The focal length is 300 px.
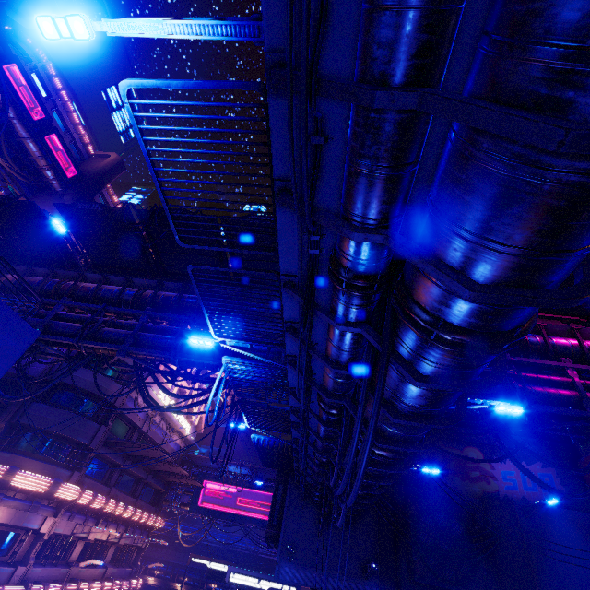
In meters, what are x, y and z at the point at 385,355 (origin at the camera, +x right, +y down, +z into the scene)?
(1.45, 0.97, 4.72)

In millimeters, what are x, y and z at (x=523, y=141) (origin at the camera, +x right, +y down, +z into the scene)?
(1654, -1113, 2139)

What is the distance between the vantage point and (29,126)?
3903cm

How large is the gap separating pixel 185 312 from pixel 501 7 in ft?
52.5

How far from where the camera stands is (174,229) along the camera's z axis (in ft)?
19.5

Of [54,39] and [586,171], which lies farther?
[54,39]

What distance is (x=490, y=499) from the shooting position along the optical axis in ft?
69.2

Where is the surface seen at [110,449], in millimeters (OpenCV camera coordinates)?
(-14264, 11916, 22766)

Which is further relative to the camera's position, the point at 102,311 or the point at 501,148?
the point at 102,311

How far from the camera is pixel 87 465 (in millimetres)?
20484

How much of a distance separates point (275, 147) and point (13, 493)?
81.5 feet

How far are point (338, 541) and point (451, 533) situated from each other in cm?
655

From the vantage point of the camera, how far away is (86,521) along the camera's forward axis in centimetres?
2102

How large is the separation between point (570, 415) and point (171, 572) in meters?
63.7

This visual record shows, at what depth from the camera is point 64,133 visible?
4975 centimetres

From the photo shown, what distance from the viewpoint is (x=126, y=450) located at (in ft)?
78.2

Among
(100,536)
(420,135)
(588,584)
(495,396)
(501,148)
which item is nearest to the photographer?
(501,148)

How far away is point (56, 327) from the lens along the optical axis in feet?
49.8

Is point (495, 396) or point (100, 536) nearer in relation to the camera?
point (495, 396)

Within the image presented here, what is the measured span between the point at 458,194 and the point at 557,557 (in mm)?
25516

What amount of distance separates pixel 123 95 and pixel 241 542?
65.4 meters

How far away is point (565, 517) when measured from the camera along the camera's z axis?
60.2ft

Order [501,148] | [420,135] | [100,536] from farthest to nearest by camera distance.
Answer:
[100,536], [420,135], [501,148]
